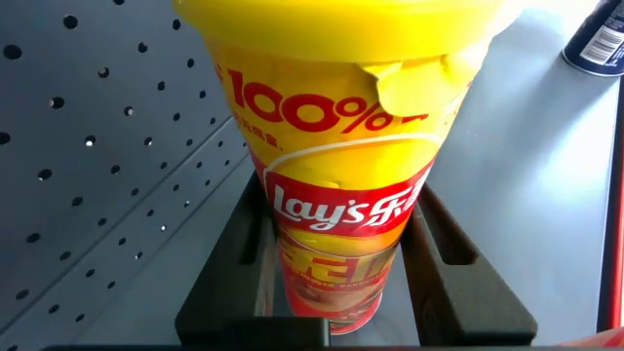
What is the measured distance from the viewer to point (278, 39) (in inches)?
1.77

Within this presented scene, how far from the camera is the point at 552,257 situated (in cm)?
22.6

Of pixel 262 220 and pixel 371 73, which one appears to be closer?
pixel 371 73

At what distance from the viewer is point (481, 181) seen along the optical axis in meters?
0.270

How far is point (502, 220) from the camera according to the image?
9.69 inches

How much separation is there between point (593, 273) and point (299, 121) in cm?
26.3

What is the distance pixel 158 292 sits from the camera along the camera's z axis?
0.233 meters

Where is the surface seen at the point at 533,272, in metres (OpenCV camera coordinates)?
(0.155, 0.064, 0.221)

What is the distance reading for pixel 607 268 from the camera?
0.219 metres

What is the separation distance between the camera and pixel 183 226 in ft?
0.867

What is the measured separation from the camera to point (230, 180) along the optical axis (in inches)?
11.33

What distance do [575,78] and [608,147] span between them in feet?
0.350

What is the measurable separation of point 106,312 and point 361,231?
0.230 meters

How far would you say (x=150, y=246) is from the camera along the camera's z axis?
244mm

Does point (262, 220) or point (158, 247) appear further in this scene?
point (158, 247)

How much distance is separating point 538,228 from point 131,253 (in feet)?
1.007

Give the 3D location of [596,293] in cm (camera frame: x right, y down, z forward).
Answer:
(18.8, 7.4, 21.0)

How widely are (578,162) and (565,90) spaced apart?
10.7 cm

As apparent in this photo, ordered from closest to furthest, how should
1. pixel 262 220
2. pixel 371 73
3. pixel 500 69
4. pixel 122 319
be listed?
pixel 371 73 < pixel 262 220 < pixel 122 319 < pixel 500 69

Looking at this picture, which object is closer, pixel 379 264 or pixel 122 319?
pixel 379 264

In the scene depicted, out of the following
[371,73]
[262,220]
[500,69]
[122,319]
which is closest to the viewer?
[371,73]

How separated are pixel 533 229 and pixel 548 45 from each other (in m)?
0.282

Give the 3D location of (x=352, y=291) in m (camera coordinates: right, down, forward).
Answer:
(0.014, 0.038, 0.111)
